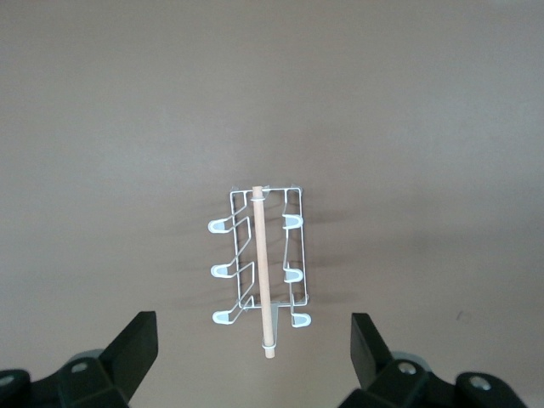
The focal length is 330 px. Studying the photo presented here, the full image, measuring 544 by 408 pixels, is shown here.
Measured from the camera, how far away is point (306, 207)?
630mm

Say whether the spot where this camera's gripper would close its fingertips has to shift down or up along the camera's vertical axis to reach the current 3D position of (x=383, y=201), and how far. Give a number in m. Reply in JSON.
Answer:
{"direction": "up", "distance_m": 0.073}

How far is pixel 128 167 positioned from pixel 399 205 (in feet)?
1.724

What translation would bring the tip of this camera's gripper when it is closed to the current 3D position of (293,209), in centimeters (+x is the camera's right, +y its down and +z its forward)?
(4.6, -5.9, 46.3)

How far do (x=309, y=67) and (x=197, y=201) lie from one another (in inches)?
12.90

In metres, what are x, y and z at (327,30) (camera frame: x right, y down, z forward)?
(0.096, -0.322, 0.594)

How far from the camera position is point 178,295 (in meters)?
0.660

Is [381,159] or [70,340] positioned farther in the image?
[70,340]

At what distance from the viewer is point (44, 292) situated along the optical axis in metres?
0.670

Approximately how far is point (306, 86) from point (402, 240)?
0.342 metres

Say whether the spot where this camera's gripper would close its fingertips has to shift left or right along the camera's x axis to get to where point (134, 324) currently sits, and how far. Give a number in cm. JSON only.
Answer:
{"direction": "left", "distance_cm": 5.1}

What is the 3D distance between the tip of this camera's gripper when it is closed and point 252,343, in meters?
0.546

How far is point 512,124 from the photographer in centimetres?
59.8

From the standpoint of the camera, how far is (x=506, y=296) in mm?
632

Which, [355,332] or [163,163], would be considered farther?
[163,163]

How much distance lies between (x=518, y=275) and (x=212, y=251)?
23.26 inches

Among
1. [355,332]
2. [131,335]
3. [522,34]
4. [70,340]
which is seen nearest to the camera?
[131,335]

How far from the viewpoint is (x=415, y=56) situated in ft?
1.945

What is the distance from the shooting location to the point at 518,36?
0.582 m

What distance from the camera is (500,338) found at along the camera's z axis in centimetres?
64.1

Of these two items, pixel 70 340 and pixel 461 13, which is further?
pixel 70 340

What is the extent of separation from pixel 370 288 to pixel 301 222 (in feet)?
0.873

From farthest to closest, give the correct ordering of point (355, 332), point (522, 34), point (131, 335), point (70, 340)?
point (70, 340) > point (522, 34) > point (355, 332) > point (131, 335)

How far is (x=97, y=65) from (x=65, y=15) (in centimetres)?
10.5

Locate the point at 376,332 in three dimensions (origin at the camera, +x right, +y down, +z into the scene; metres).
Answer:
(0.040, 0.049, 0.129)

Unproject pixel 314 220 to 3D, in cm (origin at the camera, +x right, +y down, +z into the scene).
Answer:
(7.5, 2.5, 63.2)

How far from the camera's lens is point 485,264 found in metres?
0.627
